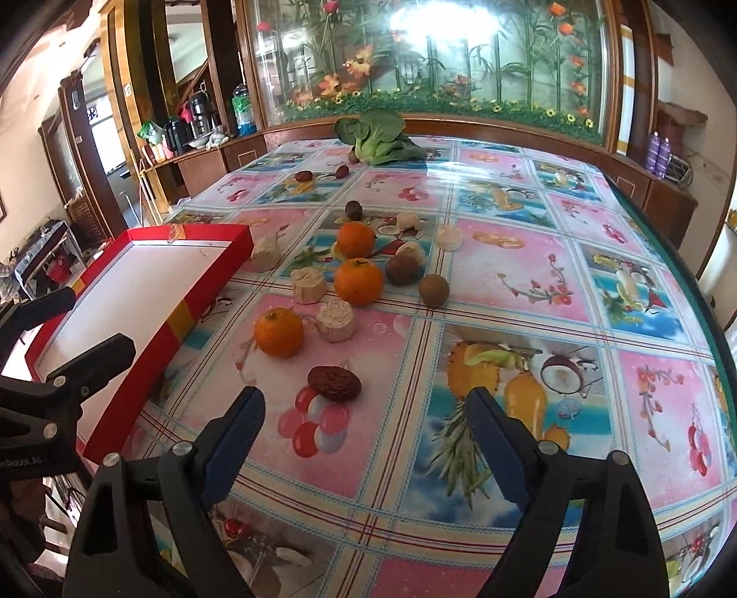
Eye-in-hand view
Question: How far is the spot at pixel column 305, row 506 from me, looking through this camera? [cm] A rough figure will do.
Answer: 11 centimetres.

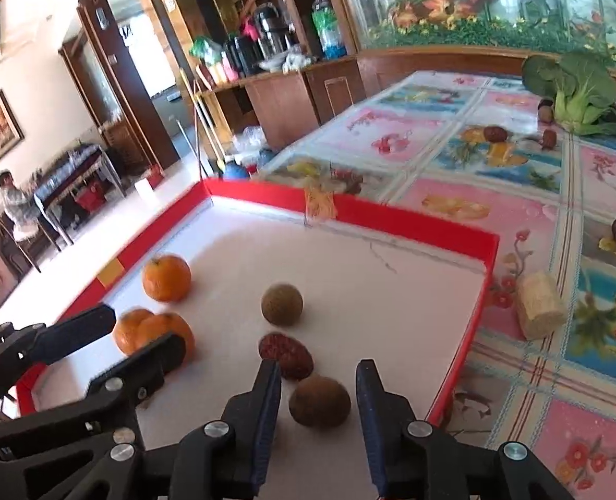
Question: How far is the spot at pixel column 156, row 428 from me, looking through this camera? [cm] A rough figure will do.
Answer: 14 centimetres.

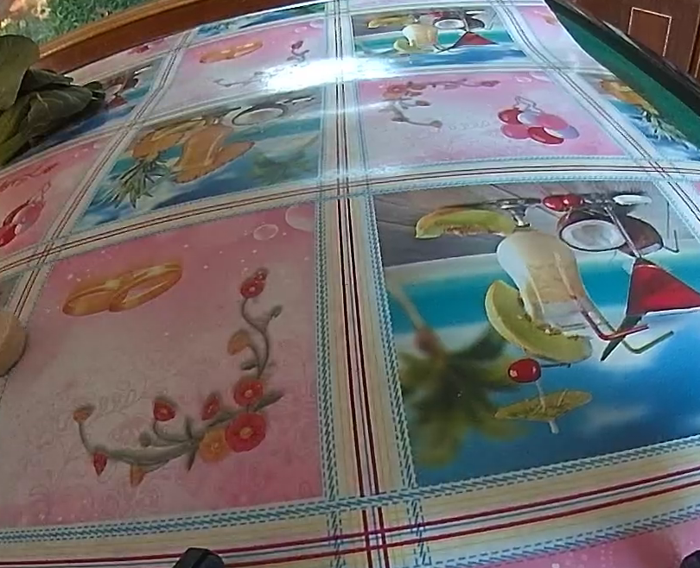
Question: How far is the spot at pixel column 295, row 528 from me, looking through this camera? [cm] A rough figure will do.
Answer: 12 centimetres.

